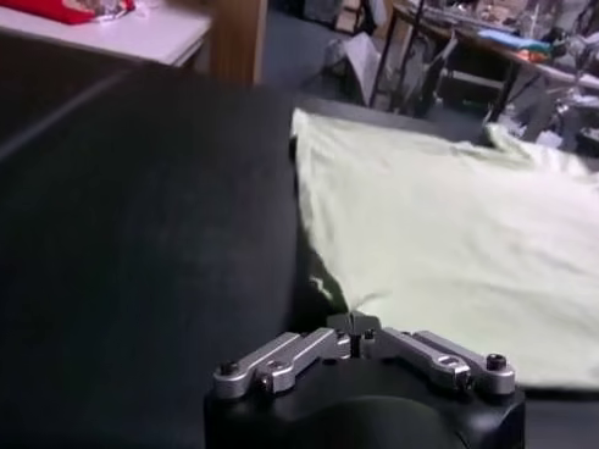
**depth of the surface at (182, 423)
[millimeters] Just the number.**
214

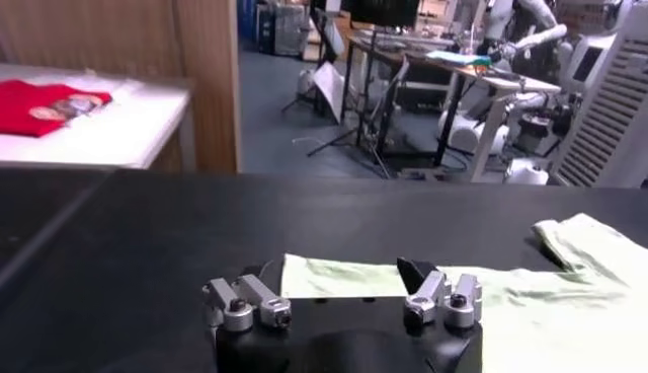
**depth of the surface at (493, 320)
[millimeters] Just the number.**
321

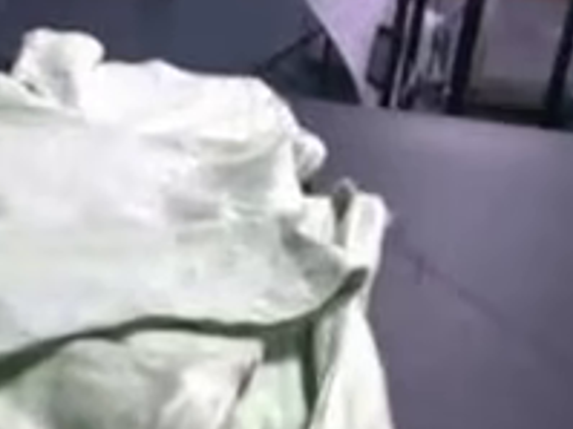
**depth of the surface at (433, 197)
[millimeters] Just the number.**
477

